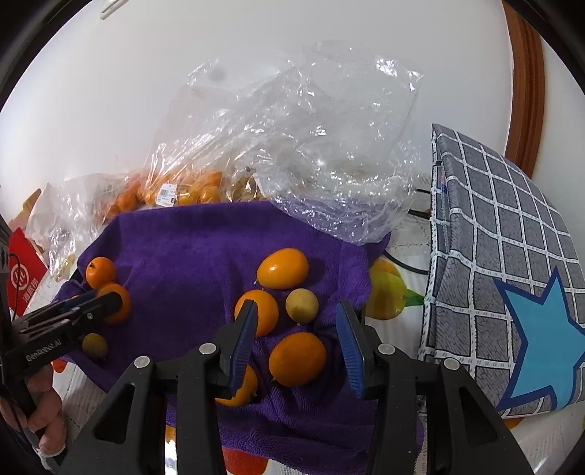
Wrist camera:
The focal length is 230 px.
depth from camera for the spot at pixel 218,304
a: 326 millimeters
b: 176 millimeters
b: 176 millimeters
So how far away from us is the spot at pixel 155,205 in this picture?
a: 708 millimeters
b: 322 millimeters
c: 147 millimeters
d: 1555 millimeters
b: 322 millimeters
Tell me the distance from the viewpoint to the spot at pixel 182,319.
a: 282 millimeters
b: 788 millimeters
c: 169 millimeters
d: 472 millimeters
c: 169 millimeters
